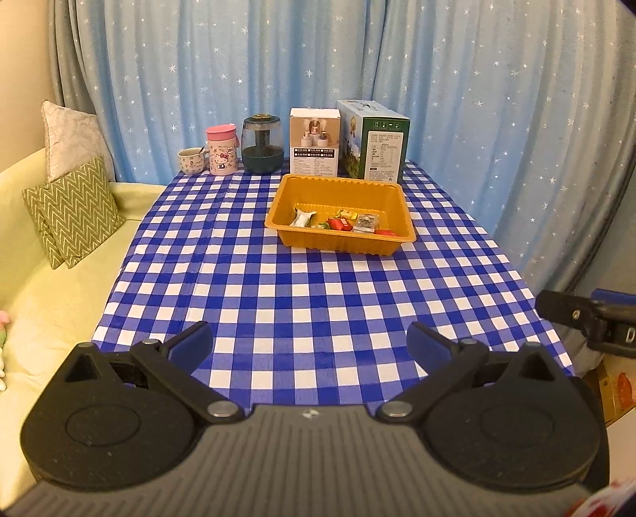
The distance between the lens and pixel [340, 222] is 59.0 cm.
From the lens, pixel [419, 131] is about 96.9 cm away.
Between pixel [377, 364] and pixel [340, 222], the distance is 30.0 cm.
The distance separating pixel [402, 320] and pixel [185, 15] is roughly 123.1 cm.
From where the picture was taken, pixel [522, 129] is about 85.4 cm away.
